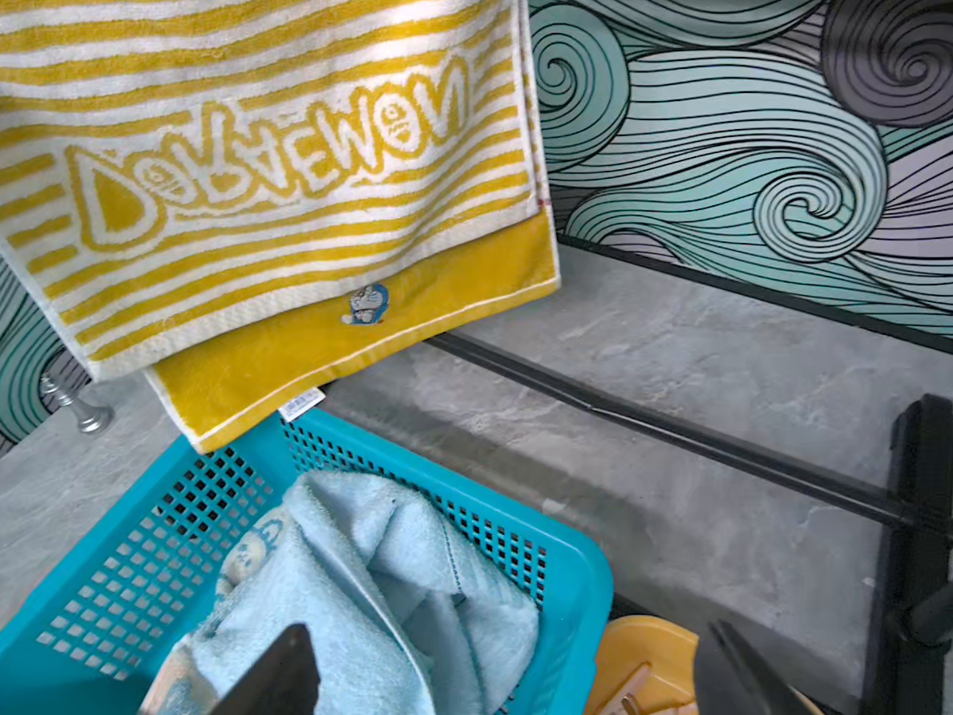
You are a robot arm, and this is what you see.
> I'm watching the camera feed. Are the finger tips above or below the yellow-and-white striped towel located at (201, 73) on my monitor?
below
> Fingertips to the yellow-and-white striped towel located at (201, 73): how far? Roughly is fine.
32 centimeters
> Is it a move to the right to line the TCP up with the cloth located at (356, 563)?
no
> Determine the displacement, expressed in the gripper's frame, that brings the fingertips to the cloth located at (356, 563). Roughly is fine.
left: 9 centimeters, then down: 19 centimeters, then forward: 19 centimeters
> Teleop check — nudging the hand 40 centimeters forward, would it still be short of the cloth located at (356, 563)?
no
